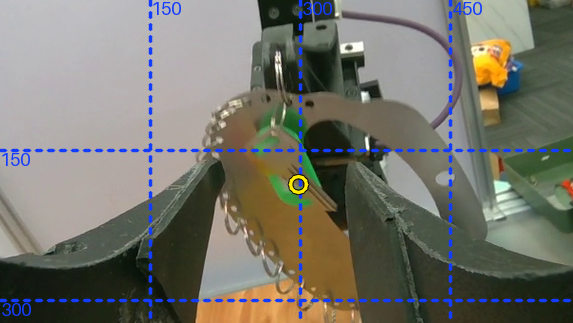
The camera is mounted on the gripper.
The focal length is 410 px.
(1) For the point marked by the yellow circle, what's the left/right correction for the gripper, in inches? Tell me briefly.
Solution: Should be 0.3 inches right.
